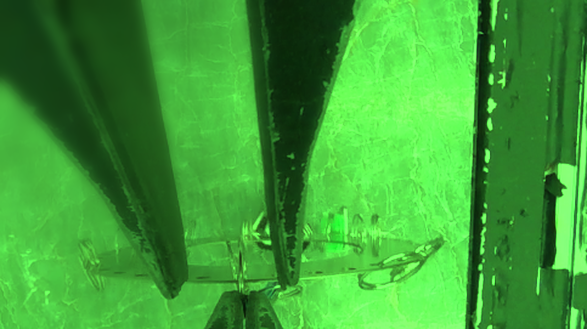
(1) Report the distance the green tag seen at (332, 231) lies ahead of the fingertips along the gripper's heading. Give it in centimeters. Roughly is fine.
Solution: 14 cm more.
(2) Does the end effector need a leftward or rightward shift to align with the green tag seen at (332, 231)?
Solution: Right for the green tag seen at (332, 231).
